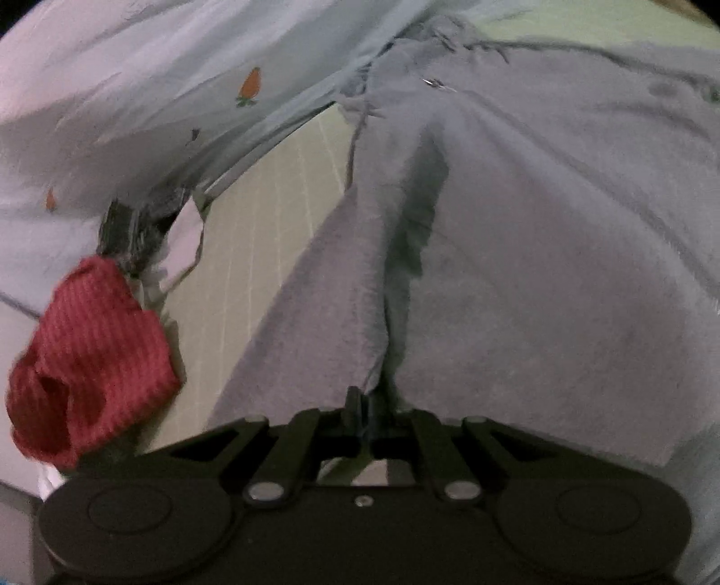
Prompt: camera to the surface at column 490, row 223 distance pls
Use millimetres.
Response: 181 millimetres.

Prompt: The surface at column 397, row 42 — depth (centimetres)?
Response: 35.7 centimetres.

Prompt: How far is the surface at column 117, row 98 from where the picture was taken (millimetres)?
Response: 312 millimetres.

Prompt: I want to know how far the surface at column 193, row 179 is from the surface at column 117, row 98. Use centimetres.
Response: 21.4 centimetres.

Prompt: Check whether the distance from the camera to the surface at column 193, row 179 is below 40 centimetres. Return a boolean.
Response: False

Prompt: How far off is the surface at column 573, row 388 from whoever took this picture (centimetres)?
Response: 11.2 centimetres.

